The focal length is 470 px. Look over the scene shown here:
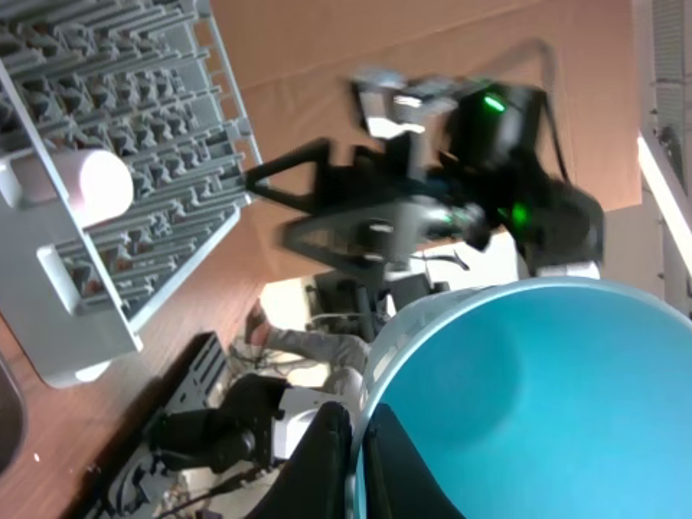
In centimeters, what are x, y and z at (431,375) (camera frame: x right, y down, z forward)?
(2.6, 3.5, 14.0)

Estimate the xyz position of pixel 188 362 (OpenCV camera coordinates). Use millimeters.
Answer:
(-216, 141, 642)

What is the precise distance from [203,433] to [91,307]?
185mm

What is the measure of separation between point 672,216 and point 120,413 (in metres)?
4.016

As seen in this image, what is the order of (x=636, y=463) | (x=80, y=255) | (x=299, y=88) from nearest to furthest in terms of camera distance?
(x=636, y=463) → (x=80, y=255) → (x=299, y=88)

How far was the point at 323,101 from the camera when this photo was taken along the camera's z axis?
898 millimetres

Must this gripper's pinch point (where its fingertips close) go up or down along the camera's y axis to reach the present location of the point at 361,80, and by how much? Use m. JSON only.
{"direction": "up", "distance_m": 0.155}

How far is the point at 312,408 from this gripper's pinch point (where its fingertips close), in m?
0.407

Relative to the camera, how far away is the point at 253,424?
474mm

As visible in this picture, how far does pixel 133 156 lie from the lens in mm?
585

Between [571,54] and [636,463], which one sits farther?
[571,54]

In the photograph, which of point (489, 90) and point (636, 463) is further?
point (489, 90)

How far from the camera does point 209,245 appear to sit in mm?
714

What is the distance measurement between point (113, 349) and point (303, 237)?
0.223 m

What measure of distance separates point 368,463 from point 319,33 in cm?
89.8

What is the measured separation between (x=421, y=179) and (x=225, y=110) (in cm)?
60.8

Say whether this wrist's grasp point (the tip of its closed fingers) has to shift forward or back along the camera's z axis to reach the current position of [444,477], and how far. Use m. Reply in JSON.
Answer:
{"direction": "forward", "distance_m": 0.042}

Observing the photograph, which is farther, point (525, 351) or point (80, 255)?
point (80, 255)

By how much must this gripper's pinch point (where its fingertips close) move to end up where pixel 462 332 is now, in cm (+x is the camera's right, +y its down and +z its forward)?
(3.3, -1.3, 3.8)

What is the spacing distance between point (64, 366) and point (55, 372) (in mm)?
11

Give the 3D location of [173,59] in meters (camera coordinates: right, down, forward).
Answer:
(-0.263, -0.305, 0.715)

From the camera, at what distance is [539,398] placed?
5.39 inches

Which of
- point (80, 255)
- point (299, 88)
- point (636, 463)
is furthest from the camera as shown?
point (299, 88)

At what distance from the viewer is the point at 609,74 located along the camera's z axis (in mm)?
834

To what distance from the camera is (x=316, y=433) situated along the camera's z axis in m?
0.077

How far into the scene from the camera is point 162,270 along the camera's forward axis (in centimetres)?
52.4

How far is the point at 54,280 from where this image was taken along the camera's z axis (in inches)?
14.94
